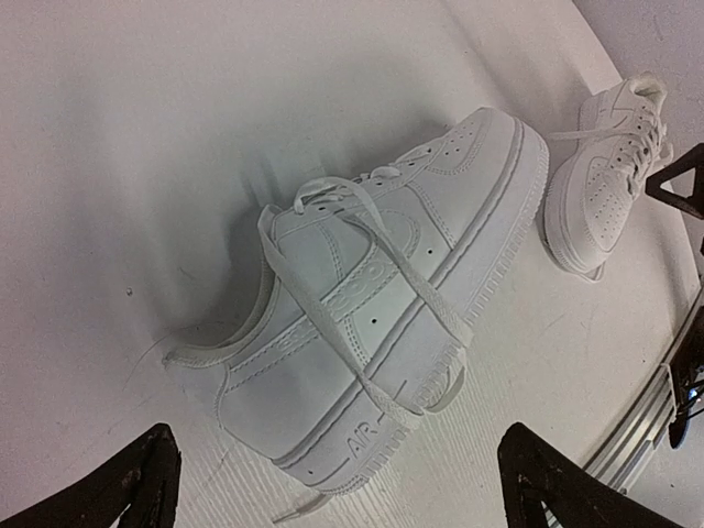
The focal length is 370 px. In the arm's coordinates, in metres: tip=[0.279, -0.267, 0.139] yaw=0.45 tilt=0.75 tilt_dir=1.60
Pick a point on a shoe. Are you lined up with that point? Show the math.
Shoe: at (385, 261)
Spot straight below the gripper: (289, 407)
Gap right in the picture: about 0.041 m
Gap up in the picture: about 0.066 m
Picture right, in the arm's axes = (cos(yaw), sin(yaw)) = (cos(0.45), sin(0.45)) = (0.900, 0.435)
Picture up, in the arm's axes = (-sin(yaw), cos(yaw)) = (-0.435, 0.900)
Move = gap right * picture right + gap up * picture up = 0.041 * (0.900, 0.435) + 0.066 * (-0.435, 0.900) = (0.008, 0.077) m
Target = tip + move = (0.279, -0.267) + (0.008, 0.077) = (0.287, -0.190) m
Distance to move = sqrt(0.008^2 + 0.077^2) = 0.077 m
Lined up (within 0.02 m)? 0.077 >= 0.02, so no
